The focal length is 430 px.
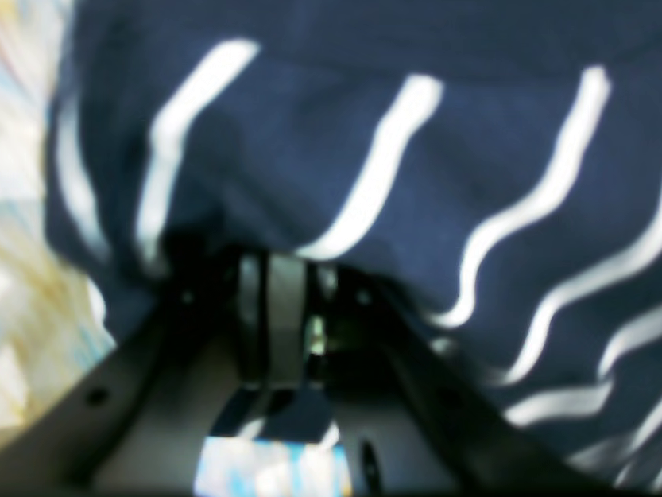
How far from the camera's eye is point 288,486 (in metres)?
0.137

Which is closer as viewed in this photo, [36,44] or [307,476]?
[36,44]

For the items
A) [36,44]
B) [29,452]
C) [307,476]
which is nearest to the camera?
[29,452]

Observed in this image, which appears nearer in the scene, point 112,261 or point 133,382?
point 133,382

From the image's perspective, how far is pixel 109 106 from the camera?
0.087 m

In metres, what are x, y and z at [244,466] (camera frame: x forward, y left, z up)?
(0.129, 0.027, -0.067)

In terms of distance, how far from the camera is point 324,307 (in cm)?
9.7

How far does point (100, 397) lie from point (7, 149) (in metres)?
0.061

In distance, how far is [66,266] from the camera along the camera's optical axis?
0.095 metres

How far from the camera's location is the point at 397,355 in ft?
0.243

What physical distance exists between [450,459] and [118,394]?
4.7 centimetres

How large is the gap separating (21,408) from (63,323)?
2.4cm

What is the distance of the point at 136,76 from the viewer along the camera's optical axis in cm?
8.8

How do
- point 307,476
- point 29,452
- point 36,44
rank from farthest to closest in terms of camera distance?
point 307,476 > point 36,44 > point 29,452

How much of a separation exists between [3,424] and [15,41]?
0.088 metres

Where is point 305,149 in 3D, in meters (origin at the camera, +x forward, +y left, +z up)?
(0.108, 0.007, 0.024)

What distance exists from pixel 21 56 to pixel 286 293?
7.5 centimetres

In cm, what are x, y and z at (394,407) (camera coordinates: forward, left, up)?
(7.0, -1.0, -2.5)

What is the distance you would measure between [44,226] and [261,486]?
100 millimetres

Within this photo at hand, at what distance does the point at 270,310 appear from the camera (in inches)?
3.83

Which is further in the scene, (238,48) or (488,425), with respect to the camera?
(238,48)

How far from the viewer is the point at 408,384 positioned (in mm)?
68

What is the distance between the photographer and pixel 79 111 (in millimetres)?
86
